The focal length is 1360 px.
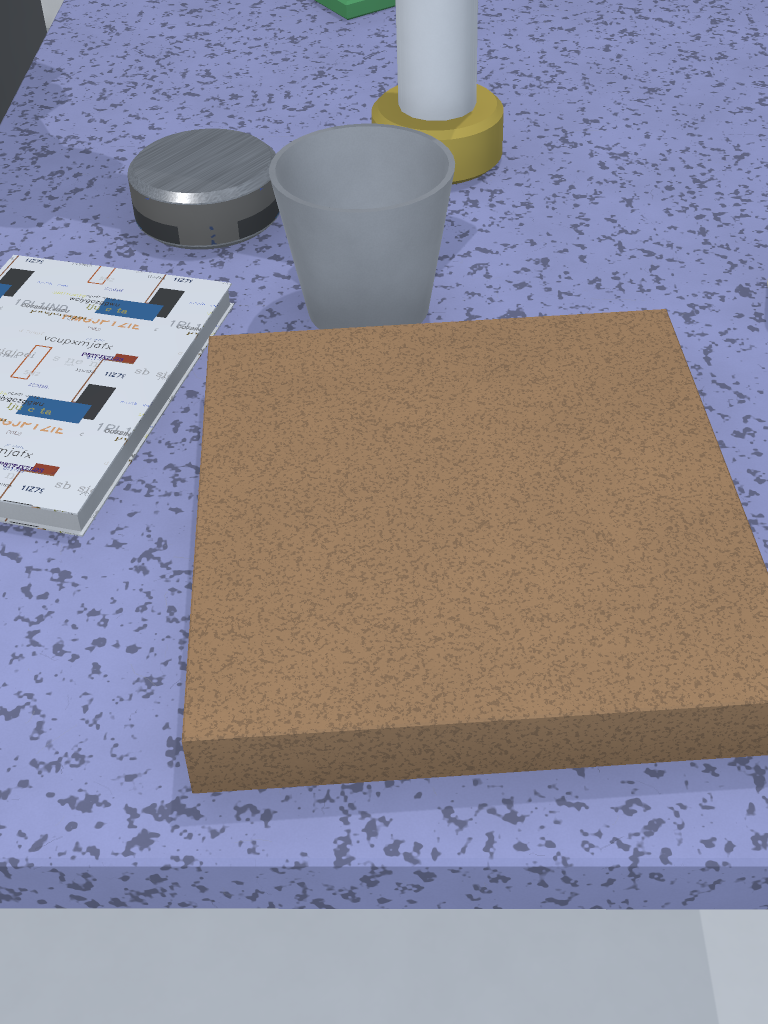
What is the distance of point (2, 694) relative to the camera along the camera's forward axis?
1.704 feet

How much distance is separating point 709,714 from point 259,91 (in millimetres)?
598

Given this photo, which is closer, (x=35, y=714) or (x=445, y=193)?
(x=35, y=714)

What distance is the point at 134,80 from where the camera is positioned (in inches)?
36.60

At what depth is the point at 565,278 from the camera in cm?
72.6

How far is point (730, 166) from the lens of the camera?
2.665 feet

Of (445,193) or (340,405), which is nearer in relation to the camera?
(340,405)

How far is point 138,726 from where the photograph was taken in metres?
0.505

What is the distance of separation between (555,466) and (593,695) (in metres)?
0.124

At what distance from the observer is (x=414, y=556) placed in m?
0.525

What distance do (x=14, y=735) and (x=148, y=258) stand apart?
33.6cm

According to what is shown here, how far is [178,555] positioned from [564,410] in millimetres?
177

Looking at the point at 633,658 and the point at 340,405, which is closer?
the point at 633,658

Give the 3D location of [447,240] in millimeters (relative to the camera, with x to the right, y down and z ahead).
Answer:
(35, -152, 759)

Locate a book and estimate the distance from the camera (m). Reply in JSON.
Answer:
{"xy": [88, 378], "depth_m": 0.648}

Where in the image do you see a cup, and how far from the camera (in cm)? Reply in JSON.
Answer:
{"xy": [364, 244], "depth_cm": 63.8}

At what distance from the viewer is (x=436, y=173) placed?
2.220ft

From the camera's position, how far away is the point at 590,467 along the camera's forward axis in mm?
561

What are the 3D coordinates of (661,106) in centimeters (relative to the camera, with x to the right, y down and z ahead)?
(17.9, -26.1, 87.5)
